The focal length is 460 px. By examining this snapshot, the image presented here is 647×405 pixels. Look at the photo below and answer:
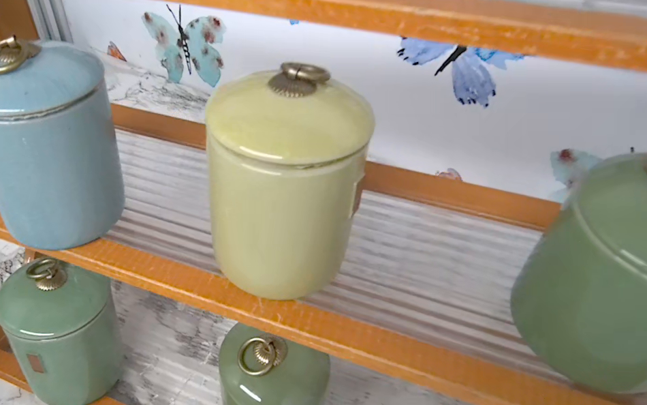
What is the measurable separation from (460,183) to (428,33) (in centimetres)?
16.7

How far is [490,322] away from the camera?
0.260m

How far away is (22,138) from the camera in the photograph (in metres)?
0.206

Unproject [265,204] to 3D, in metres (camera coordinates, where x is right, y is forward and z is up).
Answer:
(-0.027, 0.206, -0.001)

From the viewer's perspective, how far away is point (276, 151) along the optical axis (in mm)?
195

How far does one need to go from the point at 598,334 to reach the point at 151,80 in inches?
25.48

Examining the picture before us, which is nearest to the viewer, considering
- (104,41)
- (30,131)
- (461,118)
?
(30,131)

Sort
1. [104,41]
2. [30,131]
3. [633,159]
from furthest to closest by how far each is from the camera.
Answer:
[104,41], [633,159], [30,131]

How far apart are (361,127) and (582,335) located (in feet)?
0.419

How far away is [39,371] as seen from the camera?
0.276m

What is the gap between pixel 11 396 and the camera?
327mm

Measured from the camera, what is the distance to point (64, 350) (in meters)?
0.270

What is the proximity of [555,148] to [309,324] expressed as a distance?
0.368 m

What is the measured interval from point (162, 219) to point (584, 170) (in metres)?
0.413

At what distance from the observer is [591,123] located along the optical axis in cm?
48.9

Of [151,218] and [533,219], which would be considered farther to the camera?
[533,219]

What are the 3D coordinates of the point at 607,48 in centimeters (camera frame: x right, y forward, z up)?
(8.3, 17.0, 4.1)

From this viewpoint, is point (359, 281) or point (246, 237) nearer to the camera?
point (246, 237)

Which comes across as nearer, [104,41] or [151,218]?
[151,218]

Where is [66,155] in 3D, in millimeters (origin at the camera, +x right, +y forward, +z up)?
(-134, 222, 24)

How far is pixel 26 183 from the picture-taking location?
8.62 inches

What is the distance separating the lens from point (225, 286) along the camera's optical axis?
0.247 m

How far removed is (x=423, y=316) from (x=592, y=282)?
0.076 m
